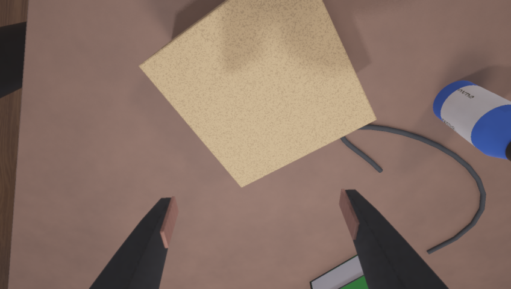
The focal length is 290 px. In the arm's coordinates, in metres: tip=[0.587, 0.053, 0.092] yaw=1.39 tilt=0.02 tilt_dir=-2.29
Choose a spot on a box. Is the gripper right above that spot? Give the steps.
Box: at (261, 83)
Spot straight below the gripper: (256, 101)
Gap right in the picture ≈ 0.004 m
Gap up in the picture ≈ 0.013 m
Picture right, in the arm's axes = (cos(yaw), sin(yaw)) = (cos(1.39), sin(1.39)) = (0.180, 0.984)
Picture up, in the arm's axes = (-sin(yaw), cos(yaw)) = (-0.984, 0.180)
Move = gap right · picture right + gap up · picture up = 0.004 · (0.180, 0.984) + 0.013 · (-0.984, 0.180) = (-0.012, 0.006) m
Goal = tip + move = (0.587, 0.053) + (-0.012, 0.006) = (0.575, 0.059) m
Length of the move = √((-0.012)² + 0.006²) = 0.013 m
Lined up (within 0.02 m)? 0.013 < 0.02, so yes
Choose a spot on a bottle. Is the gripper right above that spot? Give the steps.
Bottle: at (476, 117)
Spot straight below the gripper: (256, 101)
Gap right in the picture ≈ 0.187 m
Gap up in the picture ≈ -0.033 m
Picture right, in the arm's axes = (cos(yaw), sin(yaw)) = (cos(1.39), sin(1.39)) = (0.180, 0.984)
Picture up, in the arm's axes = (-sin(yaw), cos(yaw)) = (-0.984, 0.180)
Move = gap right · picture right + gap up · picture up = 0.187 · (0.180, 0.984) + (-0.033) · (-0.984, 0.180) = (0.066, 0.178) m
Goal = tip + move = (0.587, 0.053) + (0.066, 0.178) = (0.653, 0.231) m
Length of the move = √(0.066² + 0.178²) = 0.190 m
Lined up (within 0.02 m)? 0.190 ≥ 0.02, so no
